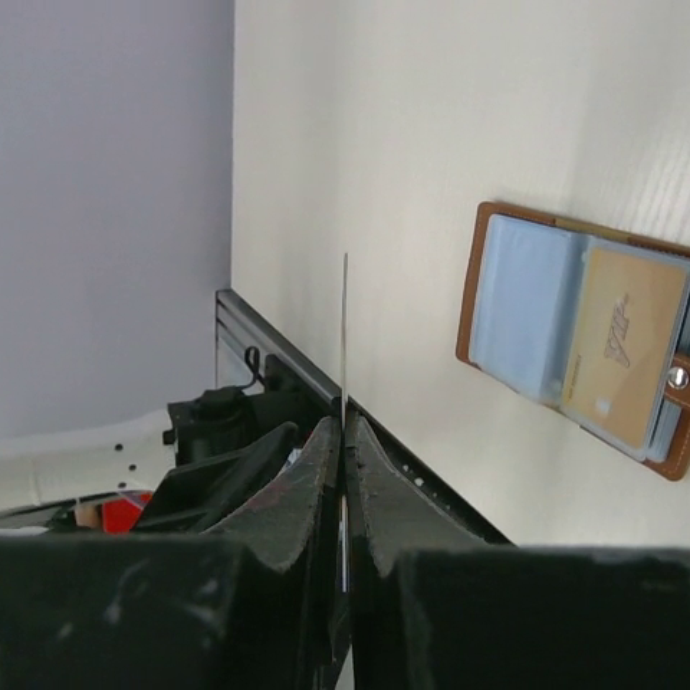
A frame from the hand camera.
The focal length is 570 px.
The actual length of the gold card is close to 86 mm.
